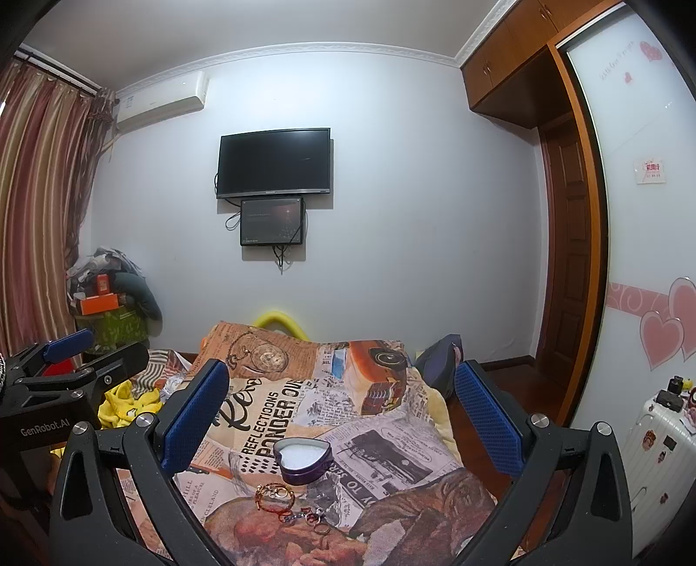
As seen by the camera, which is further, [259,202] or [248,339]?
[259,202]

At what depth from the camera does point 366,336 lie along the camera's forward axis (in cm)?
176.0

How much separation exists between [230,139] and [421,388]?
173.7 centimetres

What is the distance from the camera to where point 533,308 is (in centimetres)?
180.2

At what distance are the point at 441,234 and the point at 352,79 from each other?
1.285 metres

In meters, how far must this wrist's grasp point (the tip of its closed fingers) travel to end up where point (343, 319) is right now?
1.616

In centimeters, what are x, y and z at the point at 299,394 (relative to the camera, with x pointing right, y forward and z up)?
(-9.7, 62.0, -26.0)

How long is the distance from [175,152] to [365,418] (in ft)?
6.667

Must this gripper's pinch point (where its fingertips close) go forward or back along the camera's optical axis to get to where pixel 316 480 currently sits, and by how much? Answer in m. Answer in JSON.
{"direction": "forward", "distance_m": 0.216}

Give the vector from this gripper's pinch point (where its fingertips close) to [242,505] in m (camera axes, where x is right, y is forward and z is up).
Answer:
(-0.138, 0.140, -0.271)

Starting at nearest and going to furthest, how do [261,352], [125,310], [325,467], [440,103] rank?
[325,467], [261,352], [125,310], [440,103]

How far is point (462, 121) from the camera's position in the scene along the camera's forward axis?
1.562m

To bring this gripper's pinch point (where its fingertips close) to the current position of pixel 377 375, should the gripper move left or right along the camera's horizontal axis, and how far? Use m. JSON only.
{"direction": "right", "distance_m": 0.128}

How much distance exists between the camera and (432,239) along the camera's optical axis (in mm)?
1682

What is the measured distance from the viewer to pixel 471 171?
1622 millimetres

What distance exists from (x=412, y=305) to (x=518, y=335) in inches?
40.56

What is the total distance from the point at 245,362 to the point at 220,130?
159.7 cm

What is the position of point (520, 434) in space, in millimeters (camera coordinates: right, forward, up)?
(57, 61, -46)

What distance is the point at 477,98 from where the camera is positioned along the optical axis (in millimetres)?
1404

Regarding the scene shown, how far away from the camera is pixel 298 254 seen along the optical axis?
1664mm

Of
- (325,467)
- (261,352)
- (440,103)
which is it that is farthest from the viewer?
(440,103)

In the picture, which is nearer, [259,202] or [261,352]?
[261,352]

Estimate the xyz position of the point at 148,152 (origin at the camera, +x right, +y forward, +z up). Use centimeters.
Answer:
(-148.2, 149.5, 105.0)

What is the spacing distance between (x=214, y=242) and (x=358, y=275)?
3.209ft

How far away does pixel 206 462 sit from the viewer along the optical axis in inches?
13.05

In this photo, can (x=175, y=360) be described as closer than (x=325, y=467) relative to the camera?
No

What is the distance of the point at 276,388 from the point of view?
2.078 ft
